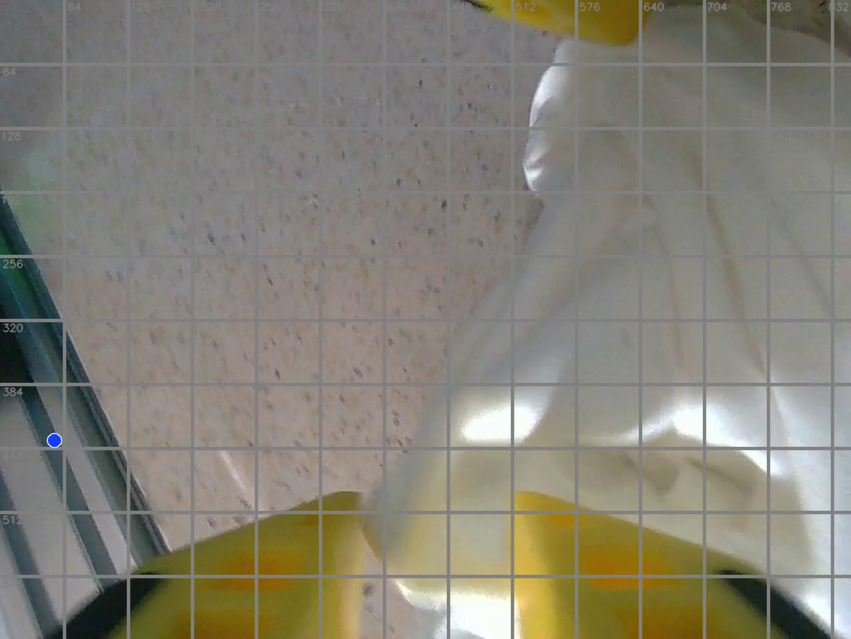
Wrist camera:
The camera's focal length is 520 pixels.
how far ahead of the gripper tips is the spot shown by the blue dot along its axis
12.8 centimeters
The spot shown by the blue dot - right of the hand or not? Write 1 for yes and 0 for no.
0
